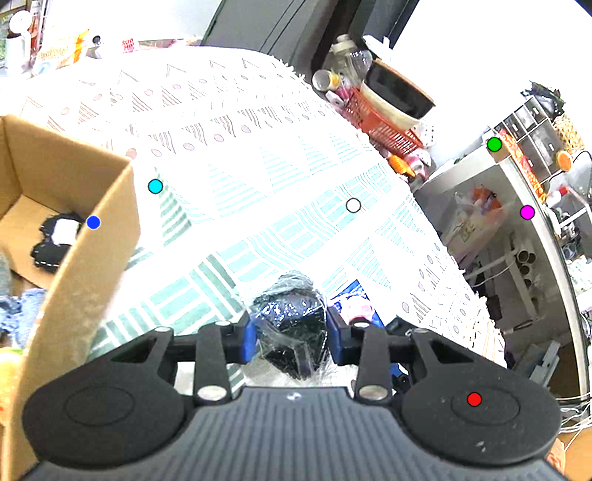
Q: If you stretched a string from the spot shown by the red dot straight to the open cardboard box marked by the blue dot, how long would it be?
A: 15.9 cm
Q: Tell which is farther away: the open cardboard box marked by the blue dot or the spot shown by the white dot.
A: The spot shown by the white dot
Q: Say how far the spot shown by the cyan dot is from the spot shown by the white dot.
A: 25.1 cm
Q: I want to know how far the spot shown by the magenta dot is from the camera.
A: 37.0 cm
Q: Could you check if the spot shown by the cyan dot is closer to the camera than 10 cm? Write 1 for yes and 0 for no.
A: 0
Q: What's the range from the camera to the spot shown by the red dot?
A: 4.9 cm
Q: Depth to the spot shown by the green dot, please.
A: 35.4 cm
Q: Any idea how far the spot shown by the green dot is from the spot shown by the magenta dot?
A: 14.5 cm
